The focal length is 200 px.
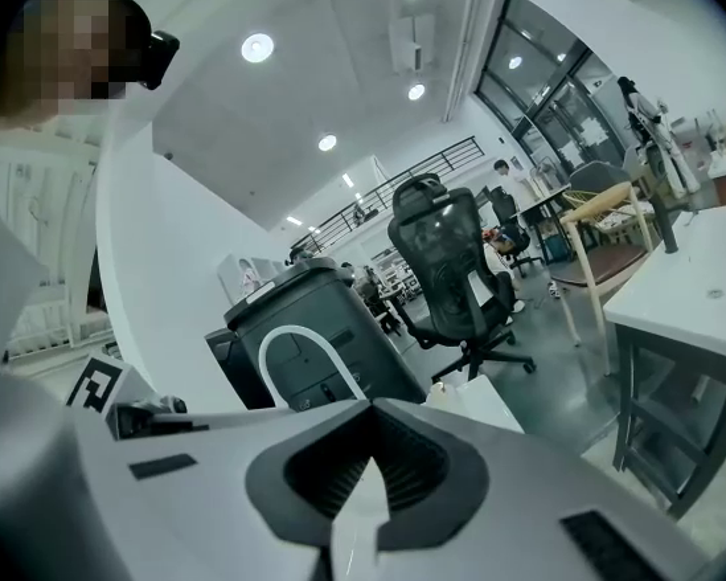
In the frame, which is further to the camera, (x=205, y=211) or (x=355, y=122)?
(x=355, y=122)

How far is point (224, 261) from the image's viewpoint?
190.1 cm

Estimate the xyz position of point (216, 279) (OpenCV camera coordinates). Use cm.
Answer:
(-151.4, -12.4, 181.8)

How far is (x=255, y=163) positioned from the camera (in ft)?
15.418

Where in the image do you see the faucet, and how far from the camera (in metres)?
[299, 331], 0.381 metres

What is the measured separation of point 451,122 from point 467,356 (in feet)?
24.241

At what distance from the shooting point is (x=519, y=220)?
2188 millimetres

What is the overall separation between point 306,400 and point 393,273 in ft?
14.065

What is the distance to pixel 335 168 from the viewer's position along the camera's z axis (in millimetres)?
5624

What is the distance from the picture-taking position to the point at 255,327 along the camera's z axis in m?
0.747

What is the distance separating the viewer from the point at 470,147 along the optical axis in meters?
4.969

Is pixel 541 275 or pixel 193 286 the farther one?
pixel 541 275

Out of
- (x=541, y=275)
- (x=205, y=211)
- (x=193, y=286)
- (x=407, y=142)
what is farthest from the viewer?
(x=407, y=142)

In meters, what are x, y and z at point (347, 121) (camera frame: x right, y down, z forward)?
(-0.480, -4.678, 4.627)

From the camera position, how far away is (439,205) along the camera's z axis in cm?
79.7

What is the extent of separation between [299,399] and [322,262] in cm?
55.6

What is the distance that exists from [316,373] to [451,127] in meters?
7.596

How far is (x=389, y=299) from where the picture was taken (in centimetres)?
109.7
